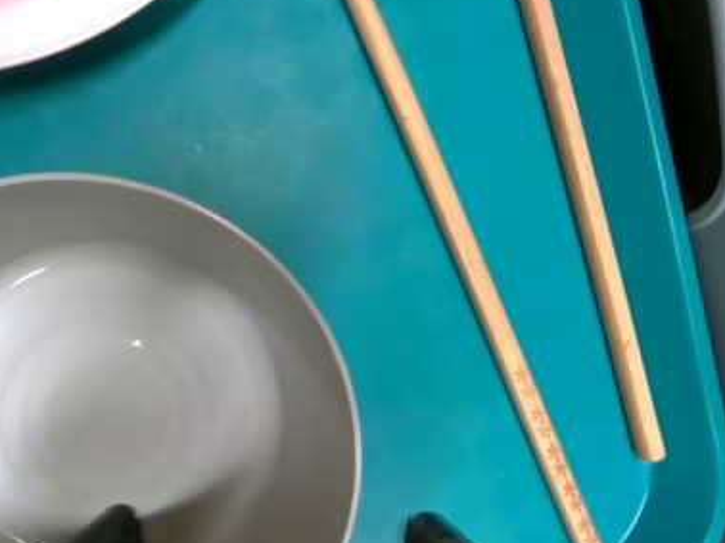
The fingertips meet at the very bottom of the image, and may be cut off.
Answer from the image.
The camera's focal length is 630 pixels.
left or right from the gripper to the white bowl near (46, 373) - left
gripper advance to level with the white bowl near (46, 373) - 73 mm
